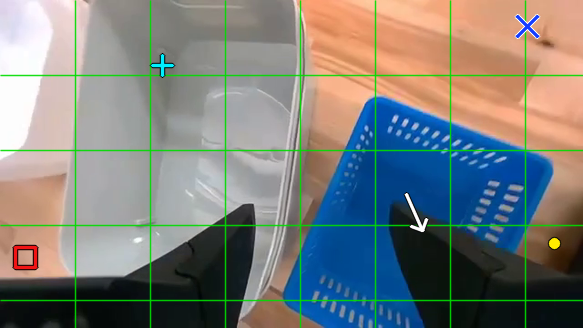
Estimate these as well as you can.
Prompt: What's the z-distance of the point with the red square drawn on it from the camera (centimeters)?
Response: 33.7 cm, roughly.

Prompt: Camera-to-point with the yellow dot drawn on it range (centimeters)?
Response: 22.1 cm from the camera.

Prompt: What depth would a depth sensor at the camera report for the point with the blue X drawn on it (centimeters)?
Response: It's roughly 22.6 cm from the lens.

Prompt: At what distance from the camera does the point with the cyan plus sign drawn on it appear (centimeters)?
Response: Its depth is about 28.0 cm.

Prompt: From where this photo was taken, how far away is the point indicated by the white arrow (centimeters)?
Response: 8.2 cm.

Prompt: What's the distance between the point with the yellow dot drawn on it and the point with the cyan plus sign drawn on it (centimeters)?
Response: My estimate is 36.2 cm.

